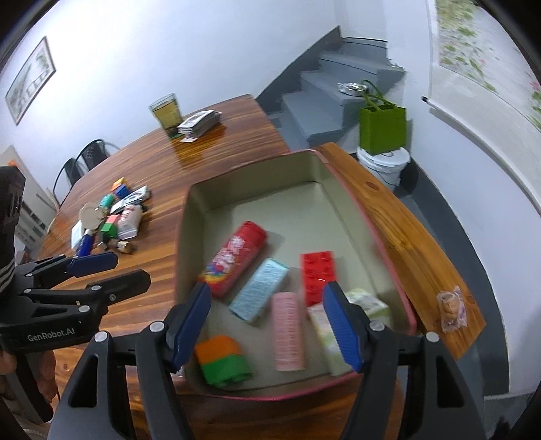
Which is closer to where the photo was taken from, the point at x=283, y=374 or the point at x=267, y=137? the point at x=283, y=374
Depth estimate for the point at x=258, y=331, please. I need it in m. 0.184 m
Which of these is closer to the viewer: the point at x=245, y=312 or the point at x=376, y=394? the point at x=376, y=394
What depth would a depth sensor at the camera report for the point at x=205, y=358? I need it in m. 0.146 m
What's the range from the camera to the point at x=175, y=212? I need it in m. 0.325 m
how far is it the point at x=175, y=212 to the point at x=376, y=394
I need it in m. 0.349 m
